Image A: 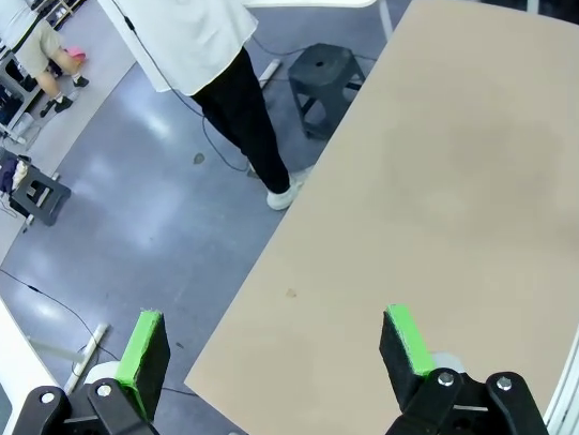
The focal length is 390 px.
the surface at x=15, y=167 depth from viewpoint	2.33 m.
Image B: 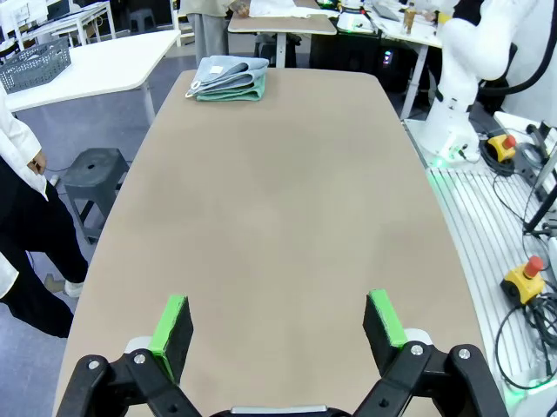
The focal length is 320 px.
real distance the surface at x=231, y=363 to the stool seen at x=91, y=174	1.26 m.
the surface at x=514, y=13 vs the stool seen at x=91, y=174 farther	The stool seen at x=91, y=174.
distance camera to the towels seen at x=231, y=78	0.74 m.
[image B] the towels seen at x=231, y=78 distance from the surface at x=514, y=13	0.73 m.
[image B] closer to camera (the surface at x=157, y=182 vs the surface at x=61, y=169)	The surface at x=157, y=182.
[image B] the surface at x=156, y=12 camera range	3.13 m.
